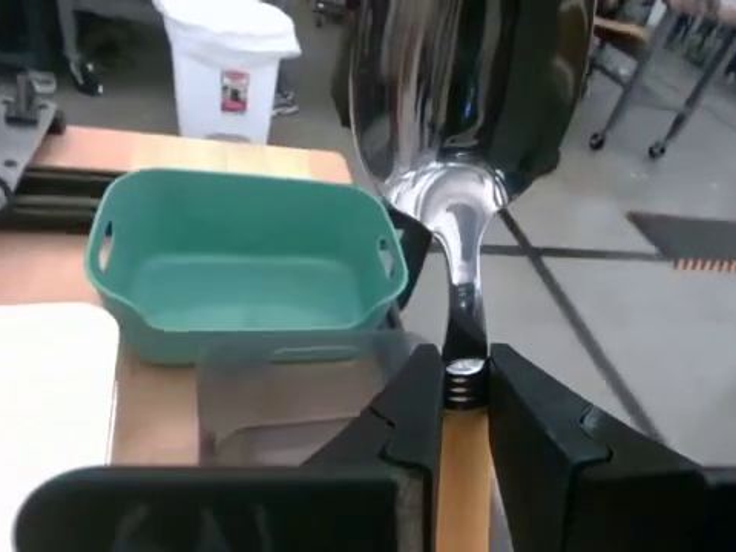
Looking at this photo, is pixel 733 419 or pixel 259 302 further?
pixel 733 419

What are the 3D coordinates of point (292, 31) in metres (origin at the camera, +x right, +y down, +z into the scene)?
(-0.275, -0.898, 1.857)

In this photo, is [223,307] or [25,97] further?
[25,97]

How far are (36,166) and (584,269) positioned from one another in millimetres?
1996

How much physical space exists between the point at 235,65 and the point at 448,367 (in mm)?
1946

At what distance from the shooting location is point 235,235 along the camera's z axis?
432mm

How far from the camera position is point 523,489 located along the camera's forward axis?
0.245 feet

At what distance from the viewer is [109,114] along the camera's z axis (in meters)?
2.143

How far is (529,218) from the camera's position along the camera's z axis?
227.8cm

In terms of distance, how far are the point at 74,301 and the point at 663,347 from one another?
1.940 metres

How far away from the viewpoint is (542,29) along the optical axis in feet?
0.356

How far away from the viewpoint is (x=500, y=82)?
0.112m

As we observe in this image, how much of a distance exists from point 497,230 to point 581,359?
0.713 metres

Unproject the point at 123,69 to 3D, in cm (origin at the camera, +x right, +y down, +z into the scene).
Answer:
(-115.5, -98.0, 246.7)

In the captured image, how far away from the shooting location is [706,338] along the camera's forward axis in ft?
6.112

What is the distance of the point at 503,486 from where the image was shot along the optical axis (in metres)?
0.086

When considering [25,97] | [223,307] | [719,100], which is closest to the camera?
[223,307]

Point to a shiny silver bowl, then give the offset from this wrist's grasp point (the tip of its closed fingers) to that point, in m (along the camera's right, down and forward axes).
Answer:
(466, 246), offset (0.001, -0.026, -0.001)
